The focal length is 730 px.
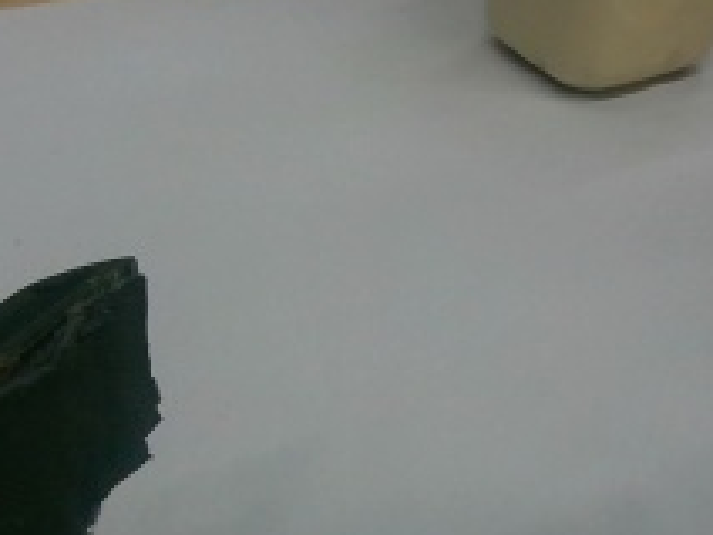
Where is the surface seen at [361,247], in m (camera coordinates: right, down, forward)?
(0.002, -0.006, 0.228)

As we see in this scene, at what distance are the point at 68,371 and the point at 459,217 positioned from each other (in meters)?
0.175

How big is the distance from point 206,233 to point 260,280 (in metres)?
0.030

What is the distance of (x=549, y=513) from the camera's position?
6.19 inches

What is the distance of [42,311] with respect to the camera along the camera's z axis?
79mm

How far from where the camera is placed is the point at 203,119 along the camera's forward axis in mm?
290

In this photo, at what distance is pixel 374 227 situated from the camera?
23.5 cm

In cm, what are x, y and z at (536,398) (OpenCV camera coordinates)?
(4.6, 3.3, 18.0)

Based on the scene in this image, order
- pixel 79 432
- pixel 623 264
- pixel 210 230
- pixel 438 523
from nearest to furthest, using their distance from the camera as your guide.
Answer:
pixel 79 432 → pixel 438 523 → pixel 623 264 → pixel 210 230

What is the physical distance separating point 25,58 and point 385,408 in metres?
0.251

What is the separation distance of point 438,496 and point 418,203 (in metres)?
0.109

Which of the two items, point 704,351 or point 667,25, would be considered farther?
point 667,25

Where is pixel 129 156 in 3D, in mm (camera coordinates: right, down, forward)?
(-81, -40, 273)

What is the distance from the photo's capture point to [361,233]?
0.233 meters

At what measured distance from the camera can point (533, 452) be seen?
0.169 meters

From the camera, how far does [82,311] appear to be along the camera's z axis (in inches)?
3.18

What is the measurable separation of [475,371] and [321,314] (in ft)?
0.154

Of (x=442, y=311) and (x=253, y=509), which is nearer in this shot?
(x=253, y=509)

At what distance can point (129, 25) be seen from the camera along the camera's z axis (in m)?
0.360

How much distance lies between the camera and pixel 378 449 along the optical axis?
17.3 centimetres

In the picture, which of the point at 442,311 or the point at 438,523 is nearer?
the point at 438,523

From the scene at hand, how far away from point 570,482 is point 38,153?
0.219 meters

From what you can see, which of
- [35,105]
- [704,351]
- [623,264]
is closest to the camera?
[704,351]
